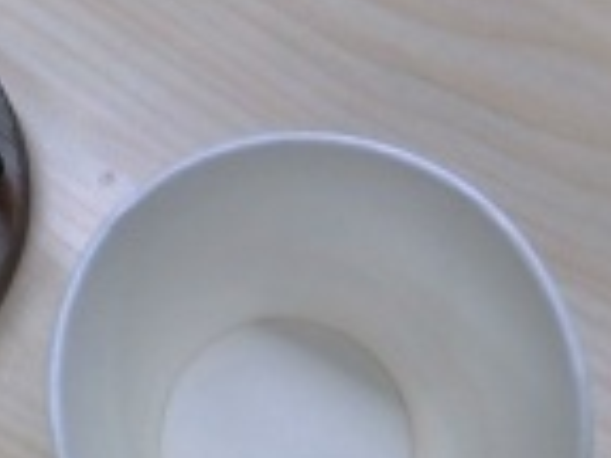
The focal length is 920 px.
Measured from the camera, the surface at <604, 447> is 7.9 inches away.
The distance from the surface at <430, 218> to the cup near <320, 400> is 2.8 inches.
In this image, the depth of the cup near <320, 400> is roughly 7.8 inches.
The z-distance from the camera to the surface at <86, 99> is 8.5 inches.
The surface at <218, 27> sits 8.9 inches from the camera.
